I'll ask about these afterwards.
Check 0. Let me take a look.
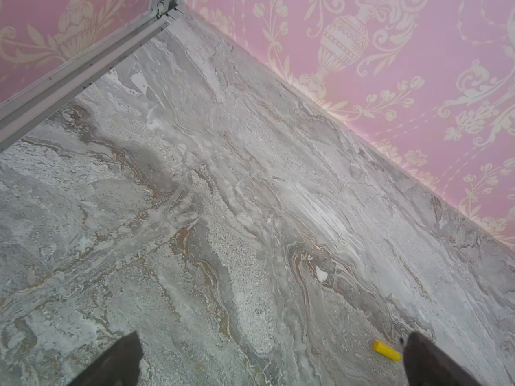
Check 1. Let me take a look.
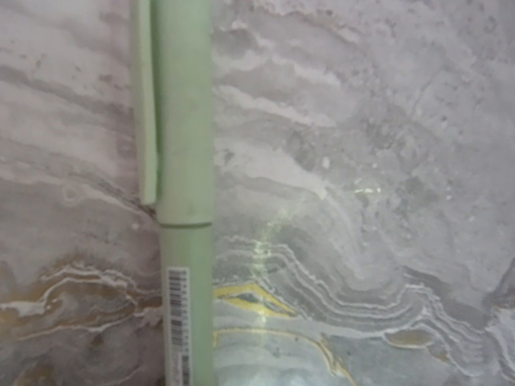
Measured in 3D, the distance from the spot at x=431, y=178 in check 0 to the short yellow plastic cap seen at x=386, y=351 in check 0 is 42.0 cm.
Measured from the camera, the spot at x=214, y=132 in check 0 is 41.3 cm away.
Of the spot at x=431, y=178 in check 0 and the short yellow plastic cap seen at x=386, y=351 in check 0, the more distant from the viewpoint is the spot at x=431, y=178 in check 0.
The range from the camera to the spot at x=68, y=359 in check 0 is 23.7 cm.
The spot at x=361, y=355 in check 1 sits 11.1 cm from the camera.
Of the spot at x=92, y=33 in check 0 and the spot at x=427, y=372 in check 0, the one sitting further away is the spot at x=92, y=33 in check 0.
